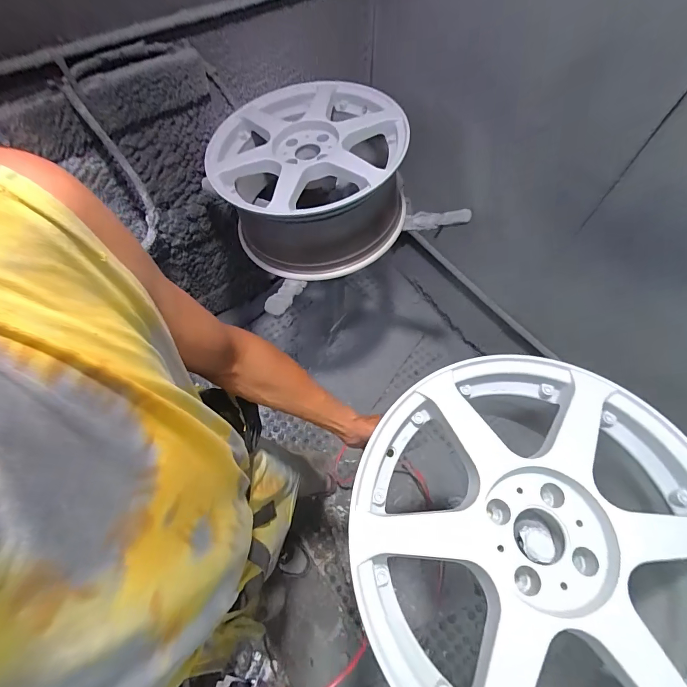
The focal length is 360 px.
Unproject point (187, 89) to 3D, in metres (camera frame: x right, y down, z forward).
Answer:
(-0.385, -0.625, 0.889)

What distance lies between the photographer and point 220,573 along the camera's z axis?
0.360 m

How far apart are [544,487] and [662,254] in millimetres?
793

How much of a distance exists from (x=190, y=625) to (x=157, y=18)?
1.084 m

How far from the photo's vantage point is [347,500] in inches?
52.71

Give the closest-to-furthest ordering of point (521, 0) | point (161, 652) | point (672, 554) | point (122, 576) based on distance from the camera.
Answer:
point (122, 576), point (161, 652), point (672, 554), point (521, 0)

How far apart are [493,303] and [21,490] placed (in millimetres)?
1376

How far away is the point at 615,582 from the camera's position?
384 mm

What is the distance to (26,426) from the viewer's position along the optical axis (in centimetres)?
16.6

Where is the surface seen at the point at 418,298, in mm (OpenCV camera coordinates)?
(363, -218, 1751)

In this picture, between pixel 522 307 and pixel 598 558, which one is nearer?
pixel 598 558

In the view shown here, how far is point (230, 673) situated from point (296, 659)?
8.17 inches

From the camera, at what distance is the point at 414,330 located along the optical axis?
5.475 feet

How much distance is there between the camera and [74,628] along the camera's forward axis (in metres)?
0.191

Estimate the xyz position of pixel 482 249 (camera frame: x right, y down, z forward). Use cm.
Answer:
(53.1, -36.0, 138.2)

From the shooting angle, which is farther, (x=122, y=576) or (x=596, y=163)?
(x=596, y=163)

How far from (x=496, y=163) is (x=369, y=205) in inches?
20.92

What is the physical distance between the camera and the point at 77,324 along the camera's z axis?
0.199 m

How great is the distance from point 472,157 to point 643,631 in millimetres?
1172

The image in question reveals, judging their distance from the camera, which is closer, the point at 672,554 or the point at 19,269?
the point at 19,269

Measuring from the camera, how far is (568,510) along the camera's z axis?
0.430 meters

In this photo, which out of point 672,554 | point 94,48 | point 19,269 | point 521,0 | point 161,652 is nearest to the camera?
point 19,269

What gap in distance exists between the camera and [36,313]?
182 millimetres
